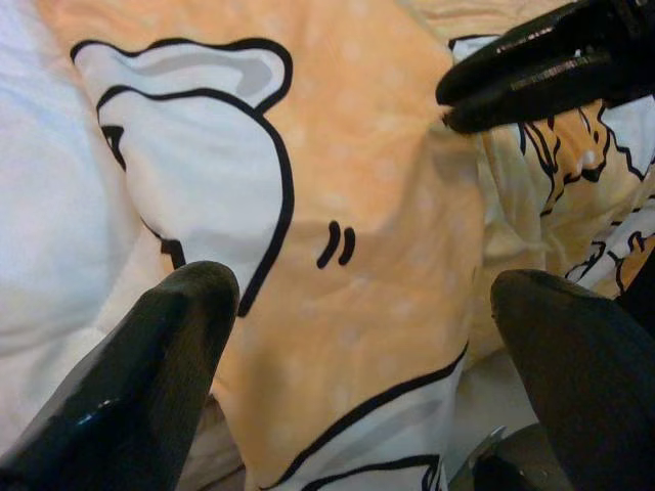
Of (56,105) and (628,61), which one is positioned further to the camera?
(56,105)

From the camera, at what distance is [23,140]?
7.38 inches

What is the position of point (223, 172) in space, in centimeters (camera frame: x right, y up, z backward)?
(-5.0, 3.5, -19.4)

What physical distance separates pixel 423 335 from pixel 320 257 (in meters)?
0.07

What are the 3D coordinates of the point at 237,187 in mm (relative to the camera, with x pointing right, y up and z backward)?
(-43, 27, -193)

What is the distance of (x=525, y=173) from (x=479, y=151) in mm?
64

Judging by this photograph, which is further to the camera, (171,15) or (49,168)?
(171,15)

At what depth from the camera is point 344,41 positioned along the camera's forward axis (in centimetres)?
22.3

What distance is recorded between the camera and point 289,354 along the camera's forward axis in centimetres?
18.4

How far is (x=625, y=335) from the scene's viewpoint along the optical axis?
6.7 cm

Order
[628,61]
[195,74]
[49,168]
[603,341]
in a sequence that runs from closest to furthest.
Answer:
1. [603,341]
2. [628,61]
3. [49,168]
4. [195,74]

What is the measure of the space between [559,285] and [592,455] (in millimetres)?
32

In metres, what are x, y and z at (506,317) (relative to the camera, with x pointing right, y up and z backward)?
(0.042, -0.017, -0.098)

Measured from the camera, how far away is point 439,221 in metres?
0.20

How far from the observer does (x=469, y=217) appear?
0.743 feet

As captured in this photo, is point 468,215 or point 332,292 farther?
point 468,215

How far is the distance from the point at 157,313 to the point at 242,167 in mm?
138

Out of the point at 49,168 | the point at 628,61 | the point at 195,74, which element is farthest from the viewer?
the point at 195,74

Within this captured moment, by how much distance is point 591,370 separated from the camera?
0.07 meters

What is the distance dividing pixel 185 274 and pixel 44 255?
0.393 feet

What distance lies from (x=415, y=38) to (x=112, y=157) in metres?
0.17

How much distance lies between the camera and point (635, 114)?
0.41 m

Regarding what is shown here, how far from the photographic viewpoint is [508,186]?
270 millimetres
